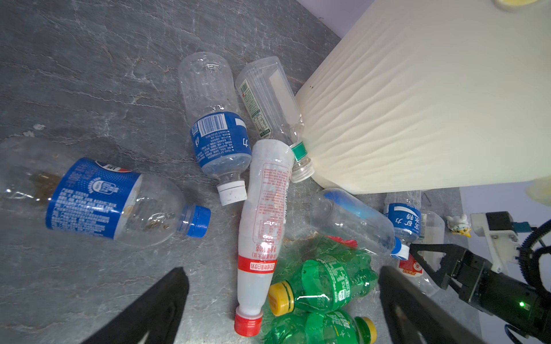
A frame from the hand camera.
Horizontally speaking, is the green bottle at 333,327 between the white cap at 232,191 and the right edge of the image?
yes

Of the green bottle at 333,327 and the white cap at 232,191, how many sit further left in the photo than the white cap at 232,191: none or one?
none

